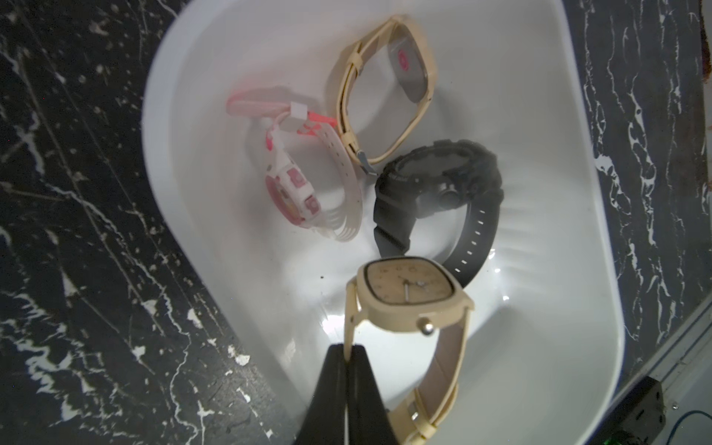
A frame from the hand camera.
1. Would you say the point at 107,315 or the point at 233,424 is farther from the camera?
The point at 233,424
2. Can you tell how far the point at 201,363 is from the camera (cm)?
13 centimetres
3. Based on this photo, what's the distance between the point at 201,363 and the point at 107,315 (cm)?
5 centimetres
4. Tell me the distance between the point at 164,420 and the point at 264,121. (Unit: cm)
15 centimetres
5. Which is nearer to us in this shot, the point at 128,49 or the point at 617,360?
The point at 128,49
